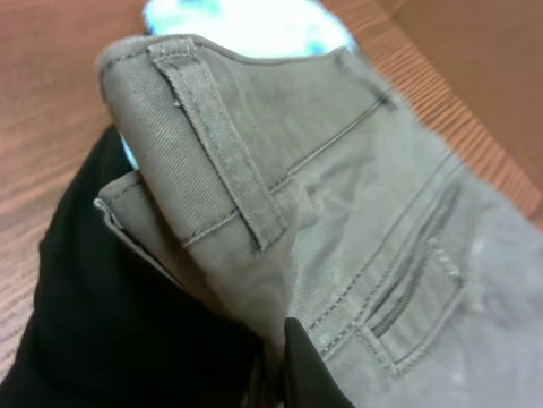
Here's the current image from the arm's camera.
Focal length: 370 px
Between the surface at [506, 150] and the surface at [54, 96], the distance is 0.35 m.
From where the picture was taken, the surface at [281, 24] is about 0.23 m away.
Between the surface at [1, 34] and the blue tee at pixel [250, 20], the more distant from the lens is the blue tee at pixel [250, 20].
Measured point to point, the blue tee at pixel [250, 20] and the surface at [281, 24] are 0.02 m apart.
